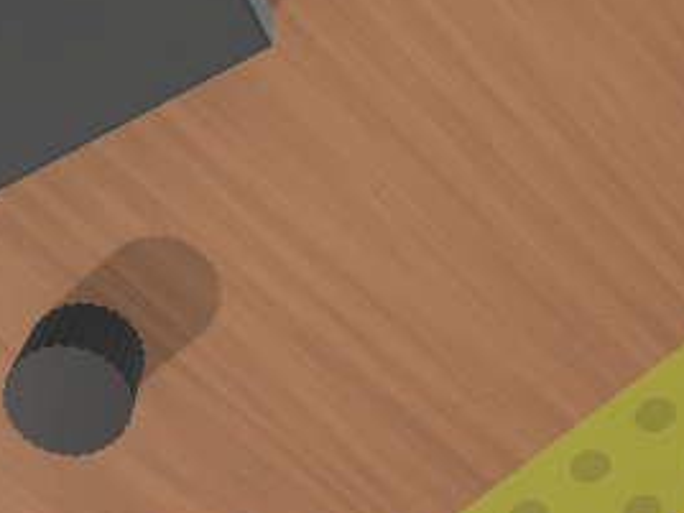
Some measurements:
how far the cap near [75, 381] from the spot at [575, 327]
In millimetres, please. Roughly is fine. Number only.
109
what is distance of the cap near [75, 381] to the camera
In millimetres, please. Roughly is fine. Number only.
172
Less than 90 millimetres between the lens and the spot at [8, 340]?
Nope
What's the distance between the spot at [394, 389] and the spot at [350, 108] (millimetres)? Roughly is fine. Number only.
66
